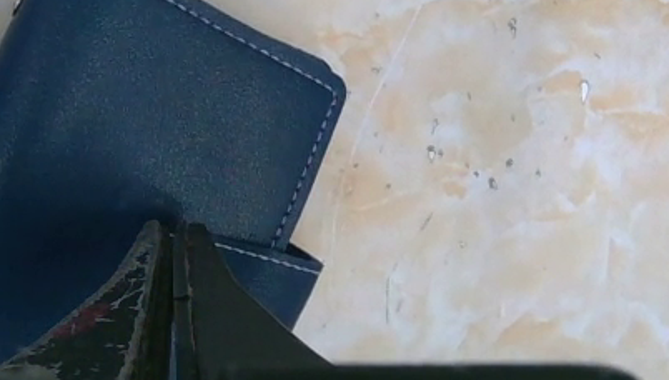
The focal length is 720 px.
Prompt: Order the point at column 594, row 317 and the point at column 287, row 100 by distance to the camera: which is closest?
Response: the point at column 287, row 100

Prompt: Along the viewing direction, how far away is the point at column 406, row 222?
Response: 19.6 centimeters

Prompt: Can you tell me which is farther away, the point at column 423, row 90 or the point at column 110, row 44?
Response: the point at column 423, row 90

